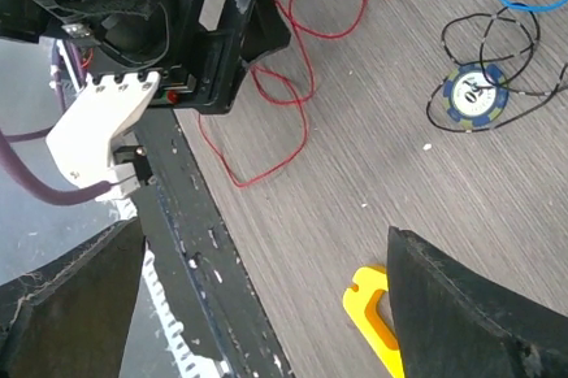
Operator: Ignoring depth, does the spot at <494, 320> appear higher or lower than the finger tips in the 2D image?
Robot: Lower.
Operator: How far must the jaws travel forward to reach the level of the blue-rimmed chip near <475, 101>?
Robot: 16.9 cm.
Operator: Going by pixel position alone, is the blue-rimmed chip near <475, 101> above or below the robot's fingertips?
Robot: Above.
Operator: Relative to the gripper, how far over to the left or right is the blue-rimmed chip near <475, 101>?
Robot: 12.5 cm to the right.
